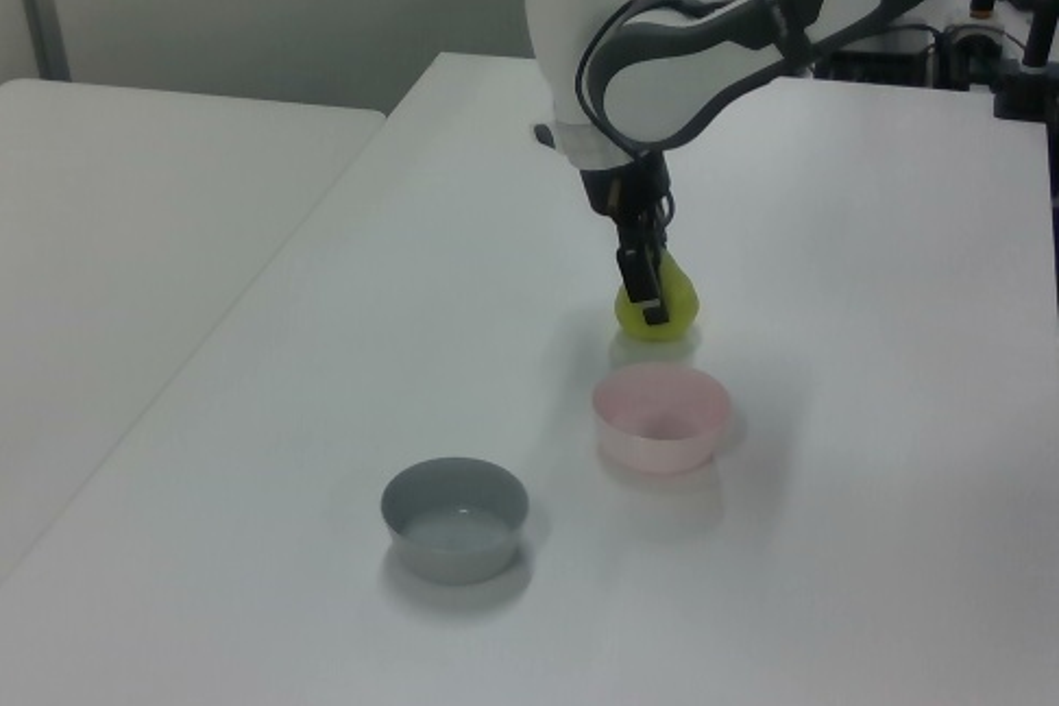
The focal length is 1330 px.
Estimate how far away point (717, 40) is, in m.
0.956
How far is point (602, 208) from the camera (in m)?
1.196
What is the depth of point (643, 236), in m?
1.194
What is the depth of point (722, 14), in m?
0.959
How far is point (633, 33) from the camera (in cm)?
99.8
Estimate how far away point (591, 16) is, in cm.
107.3
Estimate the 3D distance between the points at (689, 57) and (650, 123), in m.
0.057
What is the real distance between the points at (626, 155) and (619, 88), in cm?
15.2
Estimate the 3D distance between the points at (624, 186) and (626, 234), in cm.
4.9
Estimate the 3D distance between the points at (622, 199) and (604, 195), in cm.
1.6
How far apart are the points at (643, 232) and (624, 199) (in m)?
0.038
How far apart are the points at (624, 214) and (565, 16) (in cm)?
19.6
